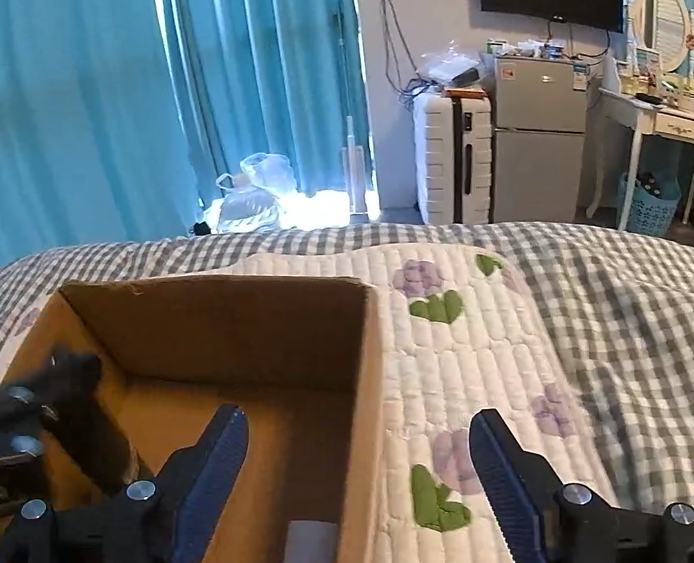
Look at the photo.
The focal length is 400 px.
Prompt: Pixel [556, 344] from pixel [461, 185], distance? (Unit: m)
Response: Around 1.39 metres.

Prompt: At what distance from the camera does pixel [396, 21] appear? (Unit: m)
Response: Close to 1.56 metres.

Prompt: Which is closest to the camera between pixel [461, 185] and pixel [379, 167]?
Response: Going with pixel [461, 185].

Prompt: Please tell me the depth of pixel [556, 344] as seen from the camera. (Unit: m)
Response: Around 0.28 metres.

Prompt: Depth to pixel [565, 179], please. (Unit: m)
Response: Roughly 1.50 metres.

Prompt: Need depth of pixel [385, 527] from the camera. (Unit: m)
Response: It's about 0.20 metres away.

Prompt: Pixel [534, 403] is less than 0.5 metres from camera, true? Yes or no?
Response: Yes.

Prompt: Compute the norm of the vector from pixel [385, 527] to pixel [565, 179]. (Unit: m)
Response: roughly 1.70 metres

